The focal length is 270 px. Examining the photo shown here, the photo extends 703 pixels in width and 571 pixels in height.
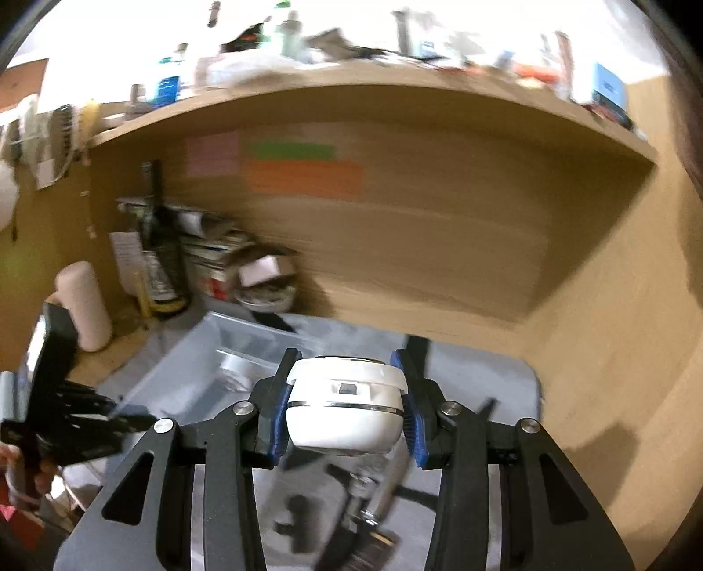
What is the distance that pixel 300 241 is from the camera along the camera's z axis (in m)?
0.469

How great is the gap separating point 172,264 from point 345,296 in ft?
0.998

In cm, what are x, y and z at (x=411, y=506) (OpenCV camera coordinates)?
(6.1, 20.6, 19.0)

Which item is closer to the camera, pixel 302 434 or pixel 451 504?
pixel 451 504

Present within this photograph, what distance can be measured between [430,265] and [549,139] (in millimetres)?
272

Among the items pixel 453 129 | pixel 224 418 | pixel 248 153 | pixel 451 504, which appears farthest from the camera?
pixel 248 153

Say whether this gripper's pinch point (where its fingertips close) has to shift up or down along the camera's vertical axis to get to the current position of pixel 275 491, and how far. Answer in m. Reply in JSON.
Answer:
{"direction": "down", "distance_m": 0.155}

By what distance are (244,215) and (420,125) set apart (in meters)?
0.349

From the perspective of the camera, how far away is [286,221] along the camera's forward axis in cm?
46.1

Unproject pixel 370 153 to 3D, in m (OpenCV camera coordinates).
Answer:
(0.036, -0.207, 0.372)

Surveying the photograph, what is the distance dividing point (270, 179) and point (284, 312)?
235 mm

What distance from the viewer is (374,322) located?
1.627ft

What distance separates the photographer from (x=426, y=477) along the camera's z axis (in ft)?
0.720

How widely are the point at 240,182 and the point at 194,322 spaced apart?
26.6cm

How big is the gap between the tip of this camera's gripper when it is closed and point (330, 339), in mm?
290

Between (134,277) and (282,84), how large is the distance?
0.441 meters

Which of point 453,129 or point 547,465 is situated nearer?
point 547,465

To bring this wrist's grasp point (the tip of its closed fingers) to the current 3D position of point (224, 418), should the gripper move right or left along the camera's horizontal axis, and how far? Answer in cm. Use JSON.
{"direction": "left", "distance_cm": 3.9}

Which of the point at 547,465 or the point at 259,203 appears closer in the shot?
the point at 547,465

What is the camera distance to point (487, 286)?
405mm

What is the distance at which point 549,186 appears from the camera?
0.302m

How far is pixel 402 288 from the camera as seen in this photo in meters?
0.453

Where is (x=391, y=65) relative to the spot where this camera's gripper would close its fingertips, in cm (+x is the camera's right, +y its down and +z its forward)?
(3.1, -19.6, 1.2)

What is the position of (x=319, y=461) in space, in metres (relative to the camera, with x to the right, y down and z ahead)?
(-0.028, 0.176, 0.235)

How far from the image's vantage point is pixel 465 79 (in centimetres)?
13.0

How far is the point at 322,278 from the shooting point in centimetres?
48.8

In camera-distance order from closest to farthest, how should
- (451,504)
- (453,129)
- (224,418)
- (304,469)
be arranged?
1. (451,504)
2. (224,418)
3. (304,469)
4. (453,129)
